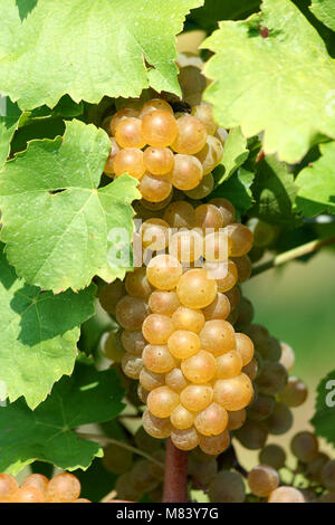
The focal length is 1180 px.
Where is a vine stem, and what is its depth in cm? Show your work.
Pixel: (118, 445)
Opposite edges: (76, 432), (163, 465)
Span in pixels = √((163 − 76)² + (465 − 432)²) = 93 px
True span ≈ 4.0 cm
Distance = focal length × true span / span in pixels = 1180 × 4.0 / 93 = 50.8 cm
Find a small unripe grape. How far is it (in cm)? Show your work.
Pixel: (233, 392)
Opposite edges: (213, 397), (252, 389)
Span in pixels = √((252 − 213)² + (397 − 389)²) = 40 px
True span ≈ 1.5 cm
Distance = focal length × true span / span in pixels = 1180 × 1.5 / 40 = 44.2 cm
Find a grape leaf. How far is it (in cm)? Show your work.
Pixel: (231, 155)
Opposite edges: (218, 184), (240, 130)
Span in pixels = √((240 − 218)² + (184 − 130)²) = 58 px
True span ≈ 2.3 cm
Distance = focal length × true span / span in pixels = 1180 × 2.3 / 58 = 46.8 cm
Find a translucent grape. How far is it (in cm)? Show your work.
Pixel: (195, 289)
Opposite edges: (180, 278), (213, 299)
Span in pixels = √((213 − 180)² + (299 − 278)²) = 39 px
True span ≈ 1.5 cm
Distance = focal length × true span / span in pixels = 1180 × 1.5 / 39 = 45.4 cm
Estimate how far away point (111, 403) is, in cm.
51.1
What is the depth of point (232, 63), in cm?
42.9
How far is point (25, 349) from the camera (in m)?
0.460
